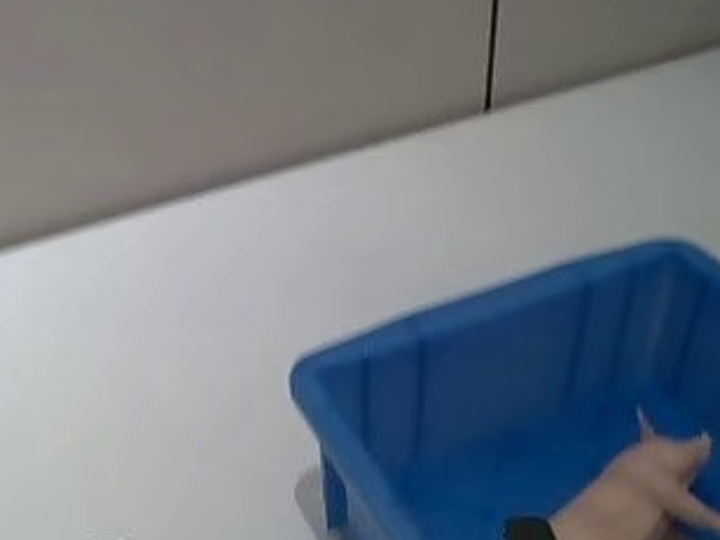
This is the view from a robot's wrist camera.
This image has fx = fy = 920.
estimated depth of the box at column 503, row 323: 35.3 cm
